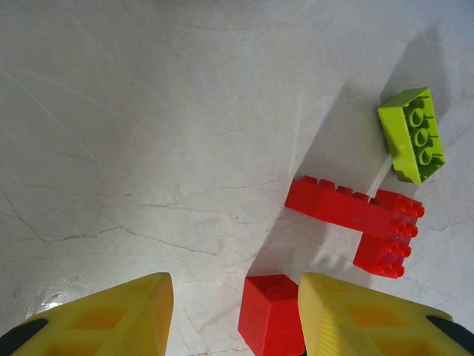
Which direction, left or right in the image, do you nudge the red lego at pixel <270, 330> to move it nearer the green lego at pixel <407, 116>?
right
Starting a slow upward pan at the bottom of the picture, which would a viewer see before the other: the red lego at pixel <270, 330> or the green lego at pixel <407, 116>?
the red lego
If a pointer landed on the green lego at pixel <407, 116> when it was meant for the red lego at pixel <270, 330>, which direction would correct it, left or right?
left
